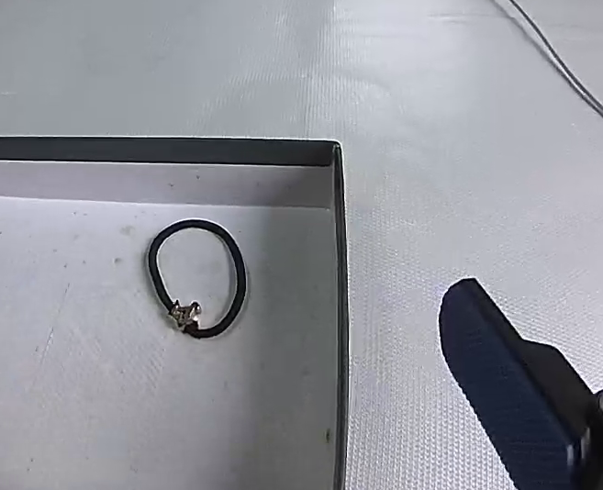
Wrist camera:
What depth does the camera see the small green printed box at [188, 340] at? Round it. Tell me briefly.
I don't see a small green printed box.

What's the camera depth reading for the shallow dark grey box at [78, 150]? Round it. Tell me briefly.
It's roughly 24cm from the lens.

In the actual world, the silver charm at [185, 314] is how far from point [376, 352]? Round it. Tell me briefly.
It comes to 8cm.

